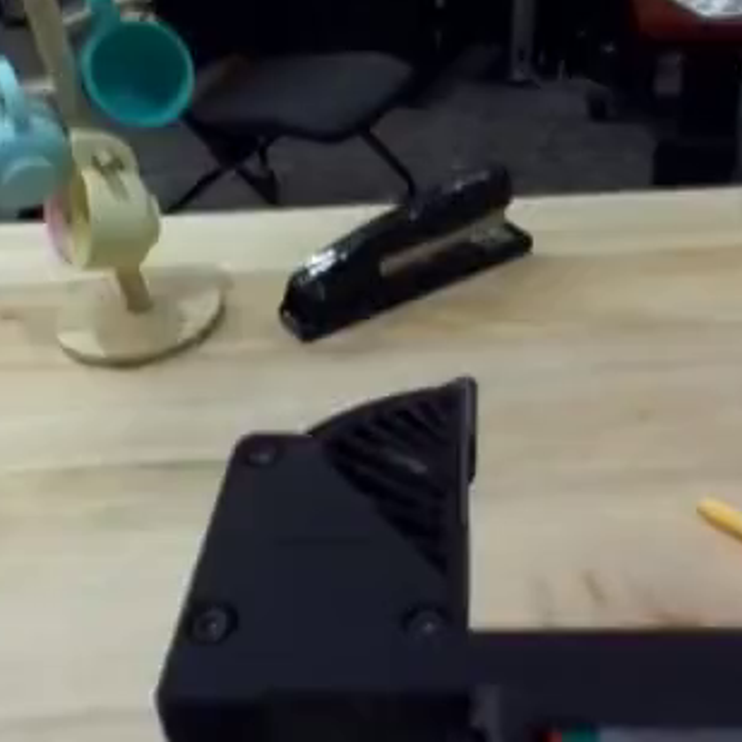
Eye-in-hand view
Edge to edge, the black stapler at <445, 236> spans 5.9 cm.
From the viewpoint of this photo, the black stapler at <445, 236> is 59.2 cm away.
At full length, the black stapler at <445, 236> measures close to 16.6 cm.
